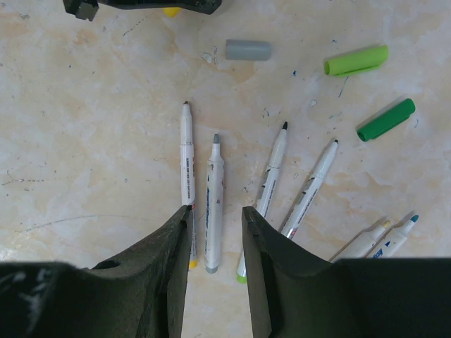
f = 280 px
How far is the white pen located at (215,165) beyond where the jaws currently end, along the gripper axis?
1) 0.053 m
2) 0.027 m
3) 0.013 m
1
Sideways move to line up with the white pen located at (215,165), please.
Left by 0.004 m
